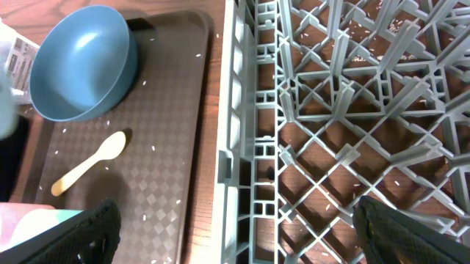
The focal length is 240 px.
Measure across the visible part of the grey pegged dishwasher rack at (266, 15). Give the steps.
Real size ≈ 23.5 cm
Opposite edges: (217, 132), (457, 132)
Size in pixels = 457 − 217 = 240 px
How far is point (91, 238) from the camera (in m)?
0.08
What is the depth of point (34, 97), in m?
0.38
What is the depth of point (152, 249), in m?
0.31
